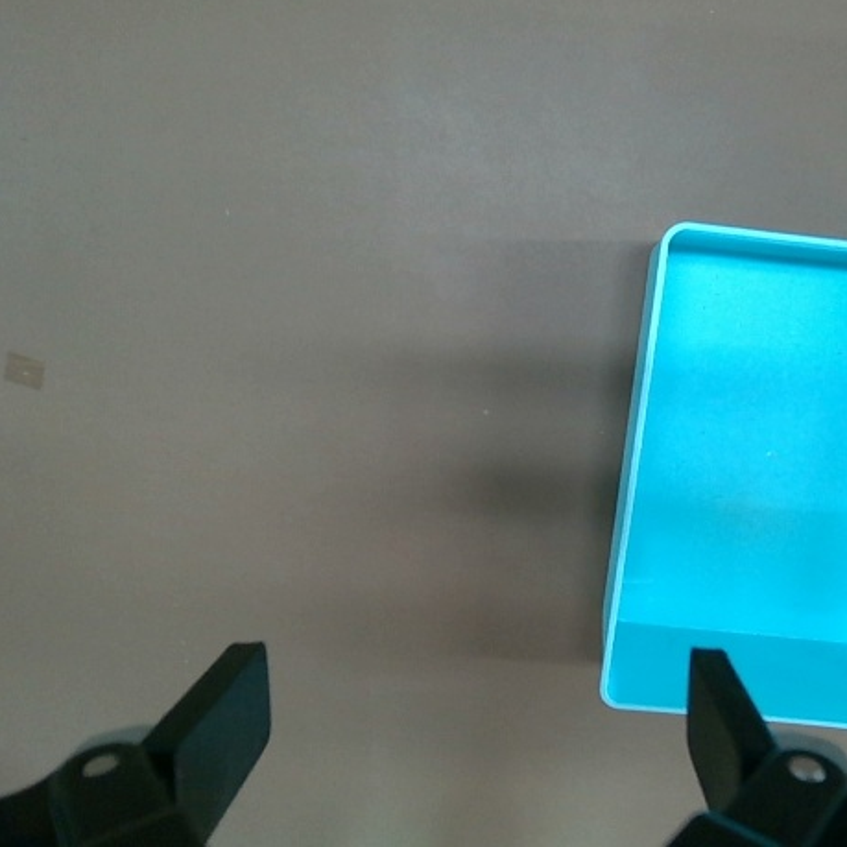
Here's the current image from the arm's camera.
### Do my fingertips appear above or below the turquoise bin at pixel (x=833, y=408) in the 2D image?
The fingertips appear below the turquoise bin at pixel (x=833, y=408) in the 2D image.

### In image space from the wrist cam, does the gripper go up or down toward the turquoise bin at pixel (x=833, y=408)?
Nudge it up.

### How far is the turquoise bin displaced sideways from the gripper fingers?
Close to 0.239 m to the right.

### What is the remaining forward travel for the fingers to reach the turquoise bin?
Something like 0.371 m.

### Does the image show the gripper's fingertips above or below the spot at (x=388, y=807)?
In the image, the gripper's fingertips are above the spot at (x=388, y=807).

